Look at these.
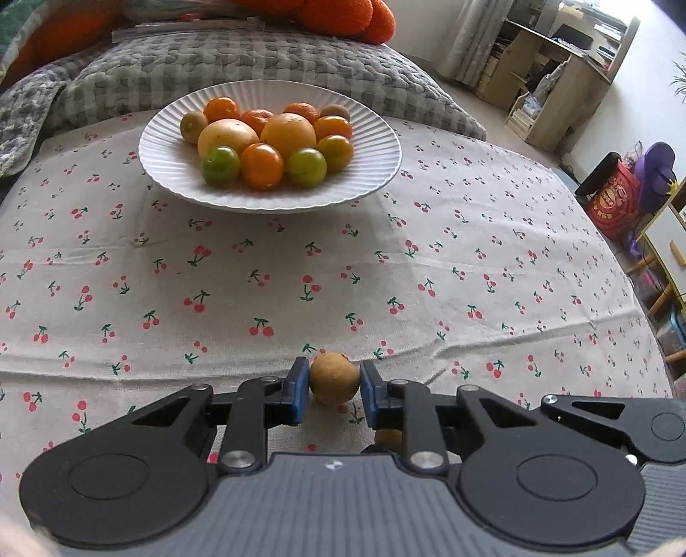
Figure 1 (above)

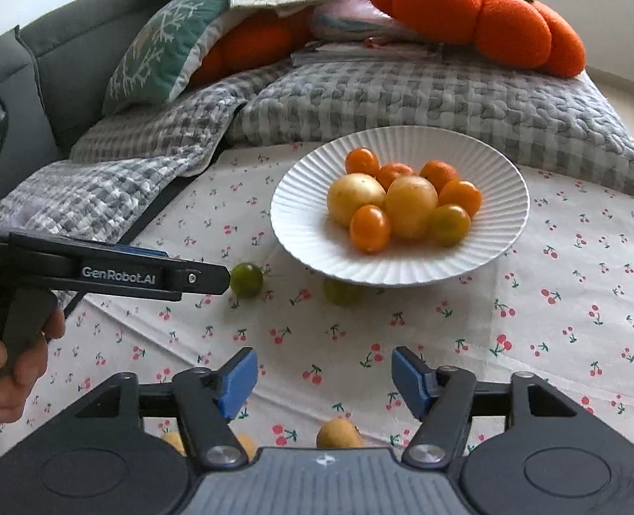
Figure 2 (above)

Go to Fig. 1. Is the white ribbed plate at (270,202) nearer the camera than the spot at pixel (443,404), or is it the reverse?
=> the spot at pixel (443,404)
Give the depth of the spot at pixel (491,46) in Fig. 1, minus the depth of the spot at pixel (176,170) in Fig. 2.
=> 44.1 inches
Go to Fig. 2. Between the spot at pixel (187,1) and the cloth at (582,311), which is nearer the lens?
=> the cloth at (582,311)
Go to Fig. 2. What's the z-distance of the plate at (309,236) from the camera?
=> roughly 10.4 inches
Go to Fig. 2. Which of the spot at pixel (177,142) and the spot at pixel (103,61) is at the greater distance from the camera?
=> the spot at pixel (103,61)
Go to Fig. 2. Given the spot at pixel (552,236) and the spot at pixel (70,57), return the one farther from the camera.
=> the spot at pixel (70,57)
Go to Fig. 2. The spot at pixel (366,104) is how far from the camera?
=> roughly 15.0 inches
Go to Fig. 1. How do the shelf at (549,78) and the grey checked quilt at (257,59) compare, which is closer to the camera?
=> the grey checked quilt
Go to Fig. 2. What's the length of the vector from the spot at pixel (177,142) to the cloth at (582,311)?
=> roughly 20.5 inches
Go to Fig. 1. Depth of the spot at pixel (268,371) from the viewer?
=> roughly 6.5 inches
